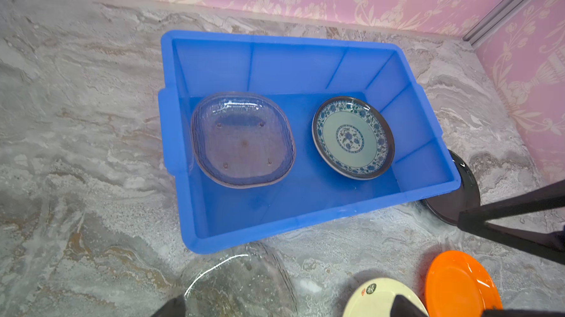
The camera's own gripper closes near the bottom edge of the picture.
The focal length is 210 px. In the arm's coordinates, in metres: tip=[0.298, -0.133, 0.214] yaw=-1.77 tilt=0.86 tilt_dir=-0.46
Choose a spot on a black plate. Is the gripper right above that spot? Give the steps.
Black plate: at (447, 204)
Spot straight below the gripper: (244, 283)
Offset right in the image ≈ 0.368 m
Offset up in the image ≈ 0.121 m
Image right, in the arm's axes = (cos(yaw), sin(yaw)) = (cos(-1.77), sin(-1.77)) = (-0.198, -0.980)
Image up, in the arm's axes = (-sin(yaw), cos(yaw)) = (0.980, -0.198)
Move = offset right * image right + offset up * image up = 0.368 * (-0.198, -0.980) + 0.121 * (0.980, -0.198) = (0.046, -0.385) m
Goal = tip + move = (0.298, -0.133) + (0.046, -0.385) = (0.344, -0.518) m
Distance to move = sqrt(0.046^2 + (-0.385)^2) = 0.388 m
Lined up (within 0.02 m)? 0.388 >= 0.02, so no
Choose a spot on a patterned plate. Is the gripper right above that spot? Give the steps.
Patterned plate: at (350, 129)
Spot straight below the gripper: (244, 283)
Offset right in the image ≈ 0.170 m
Offset up in the image ≈ 0.235 m
Image right, in the arm's axes = (cos(yaw), sin(yaw)) = (cos(-1.77), sin(-1.77)) = (-0.198, -0.980)
Image up, in the arm's axes = (-sin(yaw), cos(yaw)) = (0.980, -0.198)
Move = offset right * image right + offset up * image up = 0.170 * (-0.198, -0.980) + 0.235 * (0.980, -0.198) = (0.197, -0.213) m
Goal = tip + move = (0.298, -0.133) + (0.197, -0.213) = (0.495, -0.346) m
Distance to move = sqrt(0.197^2 + (-0.213)^2) = 0.290 m
Lined up (within 0.02 m)? 0.290 >= 0.02, so no
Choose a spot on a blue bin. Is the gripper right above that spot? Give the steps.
Blue bin: at (301, 71)
Spot straight below the gripper: (244, 283)
Offset right in the image ≈ 0.067 m
Offset up in the image ≈ 0.296 m
Image right, in the arm's axes = (cos(yaw), sin(yaw)) = (cos(-1.77), sin(-1.77)) = (-0.198, -0.980)
Image up, in the arm's axes = (-sin(yaw), cos(yaw)) = (0.980, -0.198)
Move = offset right * image right + offset up * image up = 0.067 * (-0.198, -0.980) + 0.296 * (0.980, -0.198) = (0.277, -0.124) m
Goal = tip + move = (0.298, -0.133) + (0.277, -0.124) = (0.575, -0.257) m
Distance to move = sqrt(0.277^2 + (-0.124)^2) = 0.303 m
Lined up (within 0.02 m)? 0.303 >= 0.02, so no
